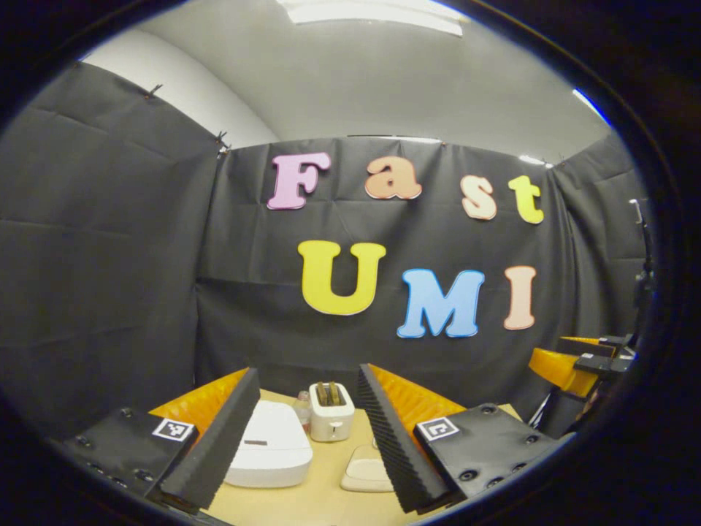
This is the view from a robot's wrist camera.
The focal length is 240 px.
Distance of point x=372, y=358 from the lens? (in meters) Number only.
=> 0.916
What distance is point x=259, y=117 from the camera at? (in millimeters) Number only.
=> 2290
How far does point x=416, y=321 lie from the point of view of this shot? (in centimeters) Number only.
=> 91.1
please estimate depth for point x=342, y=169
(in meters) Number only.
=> 1.025
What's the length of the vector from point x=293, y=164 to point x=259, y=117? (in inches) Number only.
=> 84.8
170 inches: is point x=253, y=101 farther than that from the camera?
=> no
